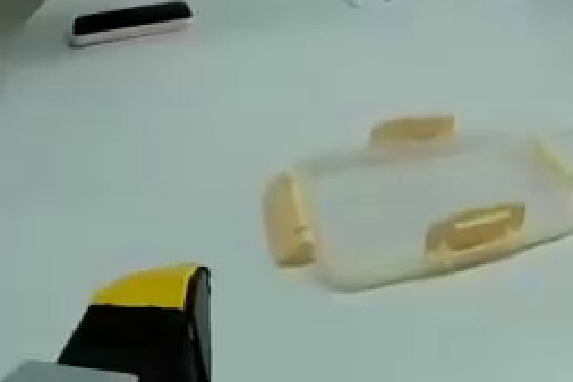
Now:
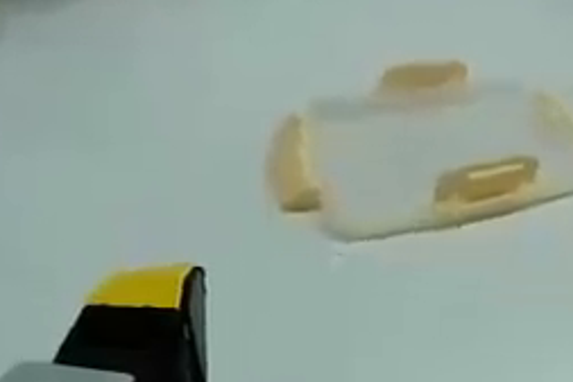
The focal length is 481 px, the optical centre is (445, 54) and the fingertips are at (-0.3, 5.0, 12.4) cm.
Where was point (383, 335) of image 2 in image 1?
[381, 379]
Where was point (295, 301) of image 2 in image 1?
[294, 349]
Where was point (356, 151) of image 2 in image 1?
[349, 205]
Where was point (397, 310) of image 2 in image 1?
[393, 356]
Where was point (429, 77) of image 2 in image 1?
[418, 131]
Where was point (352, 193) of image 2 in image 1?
[345, 246]
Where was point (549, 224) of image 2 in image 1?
[540, 267]
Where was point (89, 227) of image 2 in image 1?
[89, 279]
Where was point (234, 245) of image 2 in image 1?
[232, 297]
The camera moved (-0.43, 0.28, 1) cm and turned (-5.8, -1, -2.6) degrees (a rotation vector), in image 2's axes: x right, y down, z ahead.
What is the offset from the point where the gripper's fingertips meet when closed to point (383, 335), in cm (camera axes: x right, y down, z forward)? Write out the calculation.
Same point in image 1: (381, 379)
Lens distortion: too large to triangulate
Depth by eye ≈ 18.0 cm
Right of the camera ≈ -2.7 cm
Down from the camera ≈ 12.1 cm
From the fingertips = (right, down, depth) − fingertips = (-2.7, 12.1, 18.0) − (-0.3, 5.0, 12.4) = (-2.4, 7.1, 5.6) cm
If I closed now, would that point be between the fingertips? no
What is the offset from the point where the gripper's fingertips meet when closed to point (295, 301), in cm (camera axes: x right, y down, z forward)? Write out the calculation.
Same point in image 1: (294, 349)
Lens distortion: too large to triangulate
Depth by eye ≈ 18.6 cm
Right of the camera ≈ -6.7 cm
Down from the camera ≈ 11.0 cm
From the fingertips = (right, down, depth) − fingertips = (-6.7, 11.0, 18.6) − (-0.3, 5.0, 12.4) = (-6.4, 6.0, 6.2) cm
If I closed now, would that point be between the fingertips? no
